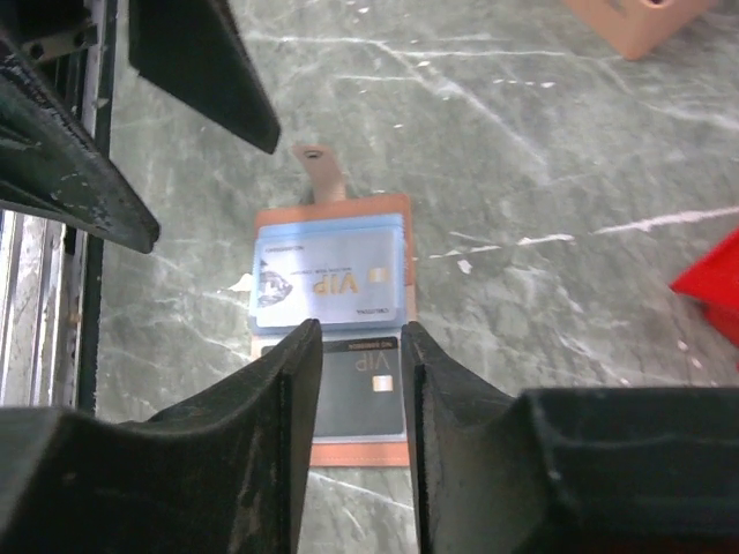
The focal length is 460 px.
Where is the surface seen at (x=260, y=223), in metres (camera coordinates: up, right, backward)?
(0.034, -0.079, -0.306)

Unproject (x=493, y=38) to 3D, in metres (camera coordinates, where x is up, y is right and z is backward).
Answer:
(0.157, 0.077, -0.301)

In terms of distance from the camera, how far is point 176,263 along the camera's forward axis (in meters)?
0.313

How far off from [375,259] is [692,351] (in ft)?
0.580

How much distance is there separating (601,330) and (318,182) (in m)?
0.193

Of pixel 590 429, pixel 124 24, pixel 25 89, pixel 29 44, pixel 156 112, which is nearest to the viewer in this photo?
pixel 590 429

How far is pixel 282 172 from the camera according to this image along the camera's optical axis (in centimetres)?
31.2

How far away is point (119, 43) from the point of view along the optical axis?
1.225 feet

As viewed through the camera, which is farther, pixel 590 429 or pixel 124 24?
pixel 124 24

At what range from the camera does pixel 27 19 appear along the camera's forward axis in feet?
0.545

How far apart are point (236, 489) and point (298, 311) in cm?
20.4

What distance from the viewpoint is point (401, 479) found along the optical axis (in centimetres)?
25.1

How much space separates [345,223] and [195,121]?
0.504 ft

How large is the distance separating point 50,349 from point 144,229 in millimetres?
254

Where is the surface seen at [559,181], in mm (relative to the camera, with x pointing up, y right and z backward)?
(55, 108, -271)

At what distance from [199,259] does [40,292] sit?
13.0cm

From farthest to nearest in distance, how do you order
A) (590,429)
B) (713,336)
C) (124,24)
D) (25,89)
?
1. (124,24)
2. (713,336)
3. (25,89)
4. (590,429)

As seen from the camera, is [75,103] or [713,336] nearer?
[713,336]

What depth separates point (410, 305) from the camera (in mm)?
271

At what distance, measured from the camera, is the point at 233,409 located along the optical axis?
0.249ft

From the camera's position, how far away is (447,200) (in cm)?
28.3

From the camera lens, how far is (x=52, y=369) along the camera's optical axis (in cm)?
31.6

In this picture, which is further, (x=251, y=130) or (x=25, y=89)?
(x=251, y=130)
